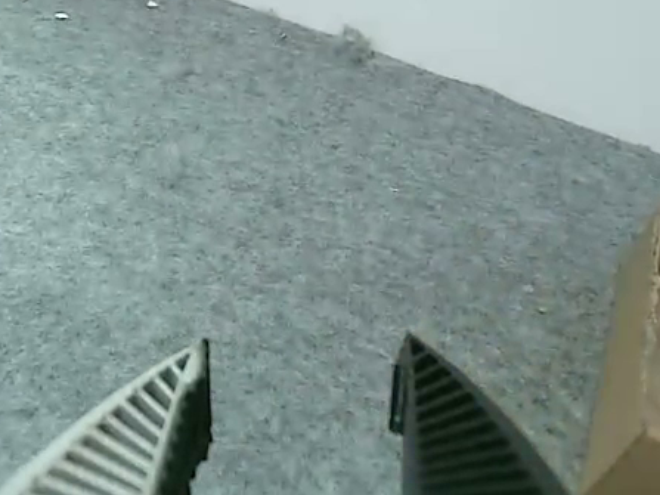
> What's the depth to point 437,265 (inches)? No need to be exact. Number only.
13
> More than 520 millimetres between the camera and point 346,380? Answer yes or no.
no
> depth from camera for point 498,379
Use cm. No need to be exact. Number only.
29
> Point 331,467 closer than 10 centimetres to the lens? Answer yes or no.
no
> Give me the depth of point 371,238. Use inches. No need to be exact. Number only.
13
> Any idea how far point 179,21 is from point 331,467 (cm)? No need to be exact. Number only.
35
